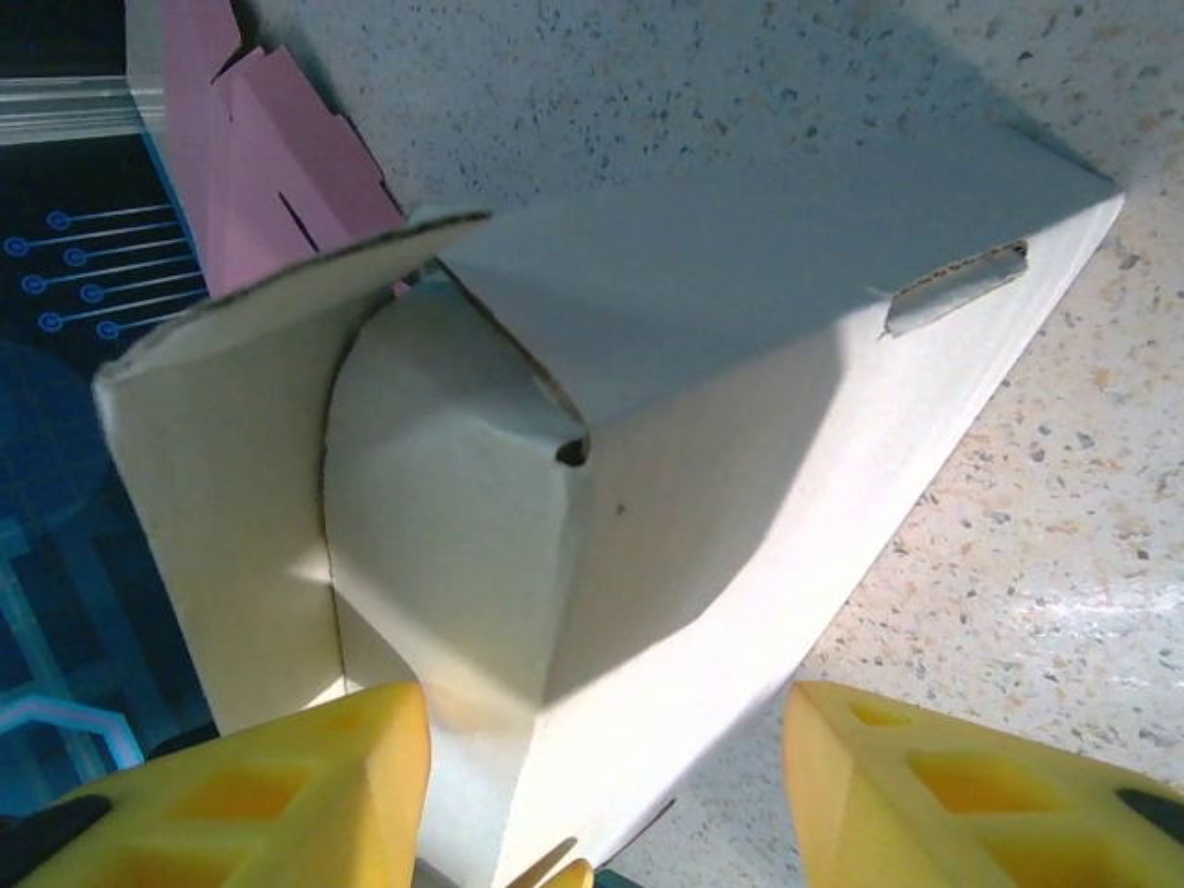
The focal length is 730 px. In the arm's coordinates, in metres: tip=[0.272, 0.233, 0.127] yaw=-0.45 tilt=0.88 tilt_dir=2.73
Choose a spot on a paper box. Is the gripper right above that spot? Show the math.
Paper box: at (565, 389)
Going straight down, the gripper lands at: (1011, 444)
Gap right in the picture ≈ 0.003 m
Gap up in the picture ≈ 0.049 m
Picture right, in the arm's axes = (cos(yaw), sin(yaw)) = (cos(-0.45), sin(-0.45)) = (0.900, -0.435)
Picture up, in the arm's axes = (-sin(yaw), cos(yaw)) = (0.435, 0.900)
Move = gap right · picture right + gap up · picture up = 0.003 · (0.900, -0.435) + 0.049 · (0.435, 0.900) = (0.024, 0.043) m
New position = tip + move = (0.272, 0.233) + (0.024, 0.043) = (0.296, 0.276) m
Distance to move = √(0.024² + 0.043²) = 0.049 m
Lined up (within 0.02 m)? 0.049 ≥ 0.02, so no
